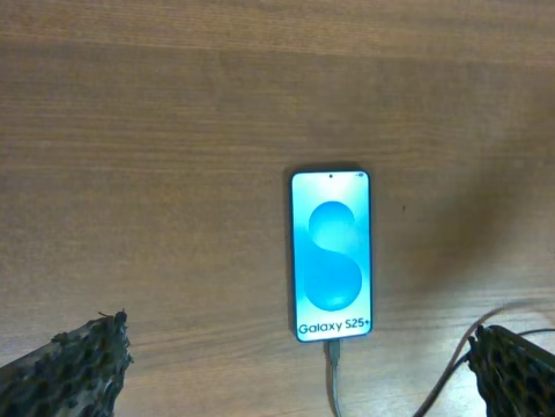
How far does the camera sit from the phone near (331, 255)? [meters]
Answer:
0.343 meters
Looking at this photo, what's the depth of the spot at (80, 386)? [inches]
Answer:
3.4 inches
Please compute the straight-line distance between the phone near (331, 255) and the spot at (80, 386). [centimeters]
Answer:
27.3 centimeters
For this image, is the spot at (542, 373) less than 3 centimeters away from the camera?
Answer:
no
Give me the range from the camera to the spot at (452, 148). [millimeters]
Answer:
363 millimeters
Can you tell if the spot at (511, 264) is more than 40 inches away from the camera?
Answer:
no
